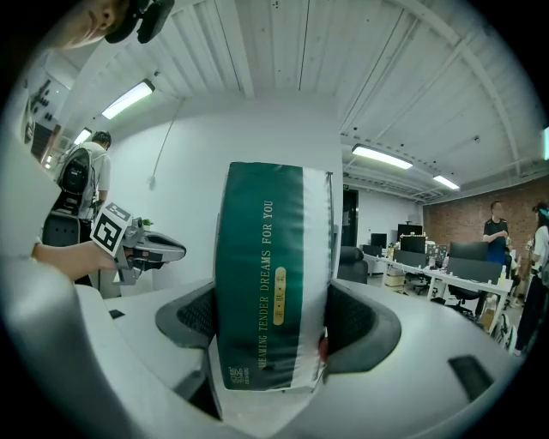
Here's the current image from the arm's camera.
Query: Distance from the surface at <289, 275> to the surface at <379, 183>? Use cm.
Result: Best guess: 471.3 centimeters.
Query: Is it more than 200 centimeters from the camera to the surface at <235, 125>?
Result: Nope.
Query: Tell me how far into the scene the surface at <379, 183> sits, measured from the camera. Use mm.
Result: The surface at <379, 183> sits about 3327 millimeters away.
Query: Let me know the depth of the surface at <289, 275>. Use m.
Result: Maybe 0.092 meters.
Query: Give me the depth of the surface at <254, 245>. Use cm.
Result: The depth is 9.4 centimeters.
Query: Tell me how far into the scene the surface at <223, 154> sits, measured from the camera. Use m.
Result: 1.105 meters from the camera.
